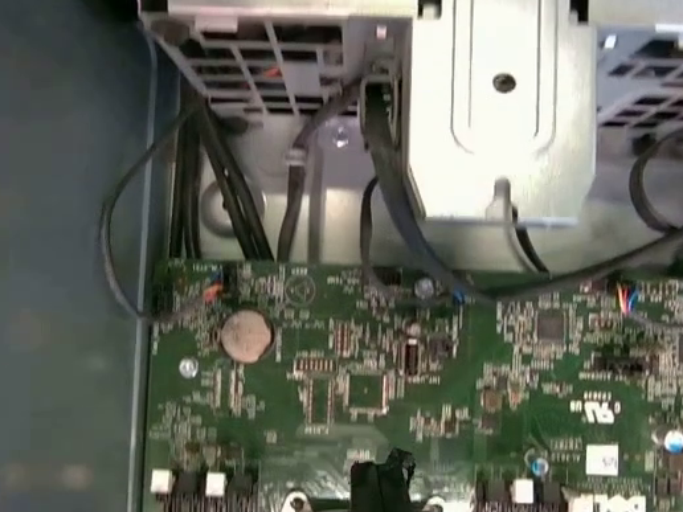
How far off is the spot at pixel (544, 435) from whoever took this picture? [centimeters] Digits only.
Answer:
20.9
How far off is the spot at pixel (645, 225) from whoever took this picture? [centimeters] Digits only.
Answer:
22.7
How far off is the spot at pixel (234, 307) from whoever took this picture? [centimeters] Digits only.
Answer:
21.4
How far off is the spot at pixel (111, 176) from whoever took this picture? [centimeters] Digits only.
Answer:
18.0
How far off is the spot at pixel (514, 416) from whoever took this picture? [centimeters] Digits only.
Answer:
21.0
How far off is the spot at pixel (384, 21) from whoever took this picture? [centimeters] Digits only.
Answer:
14.1
